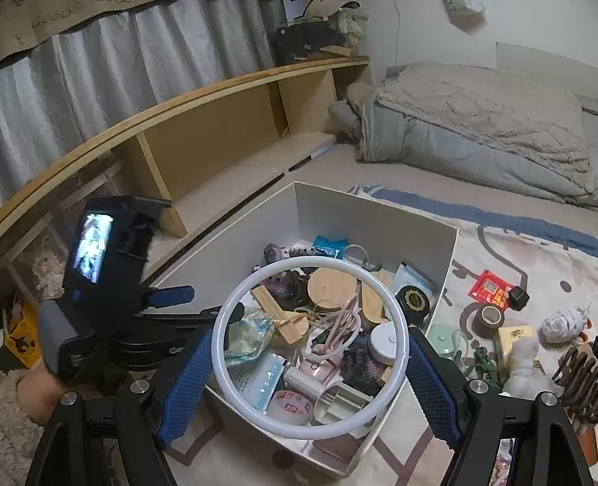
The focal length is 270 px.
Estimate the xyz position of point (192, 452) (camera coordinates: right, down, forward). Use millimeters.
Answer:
(-120, 227, 220)

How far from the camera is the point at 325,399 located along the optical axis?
24.1cm

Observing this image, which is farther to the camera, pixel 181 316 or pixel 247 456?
pixel 247 456

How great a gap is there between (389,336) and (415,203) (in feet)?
1.12

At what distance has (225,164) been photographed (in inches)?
34.58

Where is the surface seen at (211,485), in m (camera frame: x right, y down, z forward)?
(-0.094, 0.245, 0.188)

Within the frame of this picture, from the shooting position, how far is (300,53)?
0.94 meters

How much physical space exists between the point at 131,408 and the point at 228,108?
0.94m

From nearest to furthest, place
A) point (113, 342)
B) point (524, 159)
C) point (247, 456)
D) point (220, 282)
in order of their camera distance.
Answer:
point (113, 342) < point (247, 456) < point (220, 282) < point (524, 159)

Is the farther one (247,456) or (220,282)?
(220,282)

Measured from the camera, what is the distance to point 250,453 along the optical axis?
22.2 centimetres

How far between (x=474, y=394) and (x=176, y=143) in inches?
33.21

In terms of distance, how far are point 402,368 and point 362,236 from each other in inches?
12.80

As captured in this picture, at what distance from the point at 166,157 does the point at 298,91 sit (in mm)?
545

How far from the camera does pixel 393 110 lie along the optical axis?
671mm

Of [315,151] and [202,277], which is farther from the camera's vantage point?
[315,151]

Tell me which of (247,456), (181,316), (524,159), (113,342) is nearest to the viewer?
(113,342)

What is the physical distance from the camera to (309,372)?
27.5 cm

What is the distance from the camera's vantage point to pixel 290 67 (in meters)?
0.67

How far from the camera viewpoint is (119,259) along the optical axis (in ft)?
0.43

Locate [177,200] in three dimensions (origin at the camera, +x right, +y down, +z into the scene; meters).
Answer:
(-0.361, -0.129, 0.757)

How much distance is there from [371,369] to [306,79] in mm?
955

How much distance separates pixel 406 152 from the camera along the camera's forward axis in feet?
2.28
